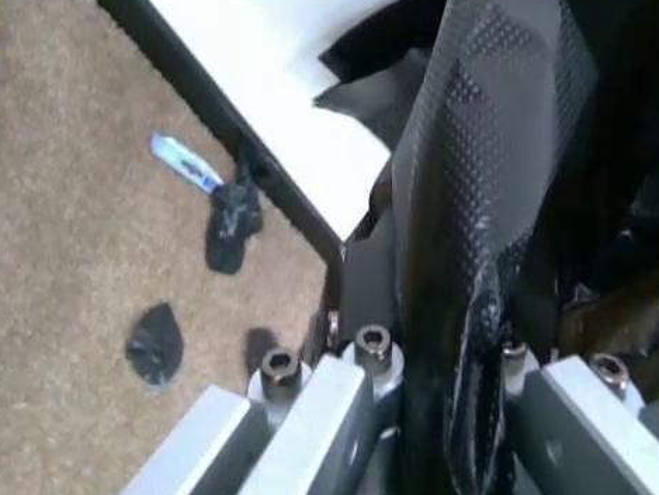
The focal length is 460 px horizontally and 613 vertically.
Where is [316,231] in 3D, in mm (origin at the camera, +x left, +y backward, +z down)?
(17, -668, -19)

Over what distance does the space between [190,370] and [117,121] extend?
211 mm

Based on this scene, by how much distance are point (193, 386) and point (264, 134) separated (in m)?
0.229

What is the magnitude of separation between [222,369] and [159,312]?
91mm

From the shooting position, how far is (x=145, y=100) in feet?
1.654

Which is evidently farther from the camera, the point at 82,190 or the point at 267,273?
the point at 267,273

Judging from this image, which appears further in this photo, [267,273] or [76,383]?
[267,273]

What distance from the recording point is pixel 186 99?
0.534 metres

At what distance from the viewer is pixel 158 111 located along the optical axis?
1.683 ft

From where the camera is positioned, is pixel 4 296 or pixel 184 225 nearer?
pixel 4 296

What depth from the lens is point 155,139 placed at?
511 millimetres

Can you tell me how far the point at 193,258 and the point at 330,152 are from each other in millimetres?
181

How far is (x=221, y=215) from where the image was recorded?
21.80 inches

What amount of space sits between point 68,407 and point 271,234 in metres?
0.268

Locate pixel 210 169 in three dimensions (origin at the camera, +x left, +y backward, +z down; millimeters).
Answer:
(140, -556, -70)

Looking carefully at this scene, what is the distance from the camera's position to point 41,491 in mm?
417

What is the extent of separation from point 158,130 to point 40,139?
0.368ft

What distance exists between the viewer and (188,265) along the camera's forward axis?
52.9cm

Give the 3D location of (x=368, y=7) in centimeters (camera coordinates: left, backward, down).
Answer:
(-3.5, -39.4, -15.8)

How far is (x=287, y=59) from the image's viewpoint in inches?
18.28

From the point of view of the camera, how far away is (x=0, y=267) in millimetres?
405
